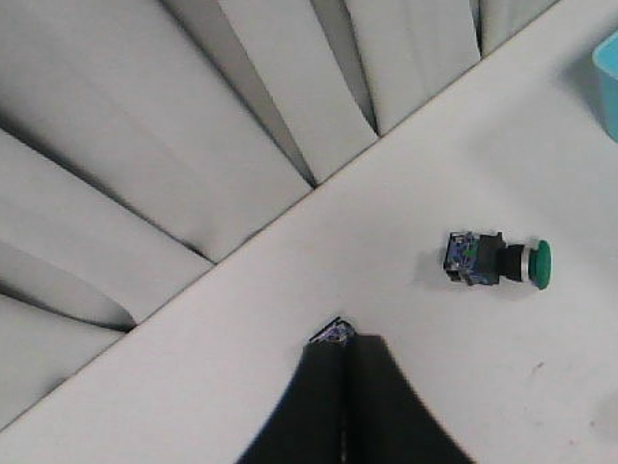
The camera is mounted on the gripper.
3D dist point 452,38 to point 259,292	11.0 in.
3D dist point 82,257 to point 29,400	8.0 in.
3D dist point 378,375 to point 126,269	18.7 in.
closer: point 378,375 or point 452,38	Point 378,375.
